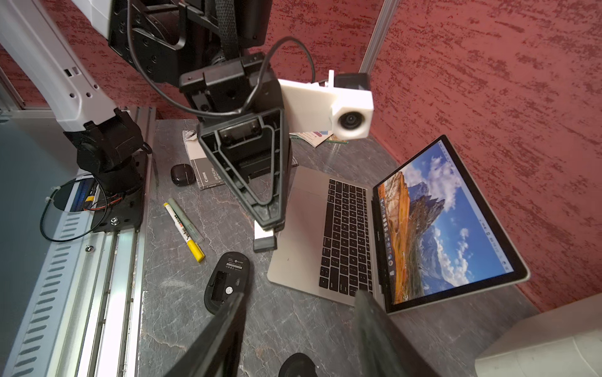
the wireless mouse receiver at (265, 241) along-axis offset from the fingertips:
1.5 in
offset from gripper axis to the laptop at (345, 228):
right by 4.1 in, down by 8.1 in
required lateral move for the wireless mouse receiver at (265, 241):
left
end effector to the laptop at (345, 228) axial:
12.6 in
